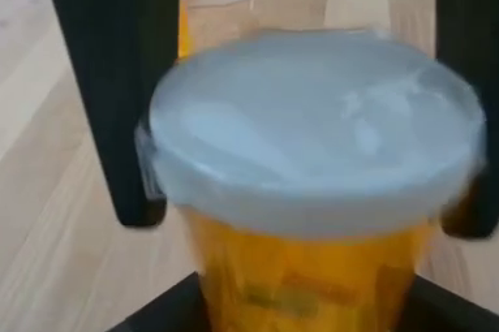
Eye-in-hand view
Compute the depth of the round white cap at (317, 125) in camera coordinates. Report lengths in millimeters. approx. 56 mm
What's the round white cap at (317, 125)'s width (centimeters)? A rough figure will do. approx. 4 cm
